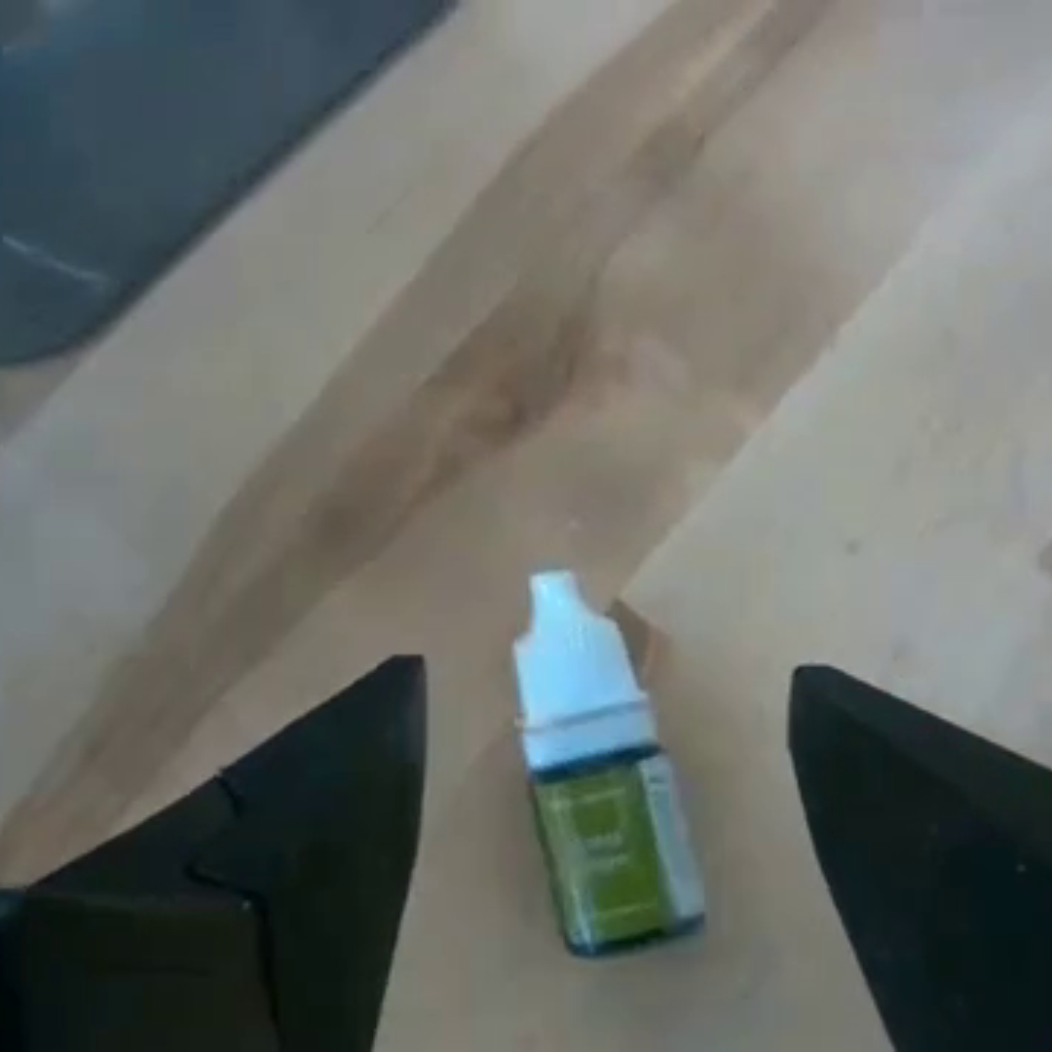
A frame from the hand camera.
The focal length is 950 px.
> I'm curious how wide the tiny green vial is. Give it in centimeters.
It's about 1.7cm across.
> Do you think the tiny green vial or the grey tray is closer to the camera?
The tiny green vial is nearer.
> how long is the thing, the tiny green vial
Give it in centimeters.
Roughly 4.9cm at its longest.
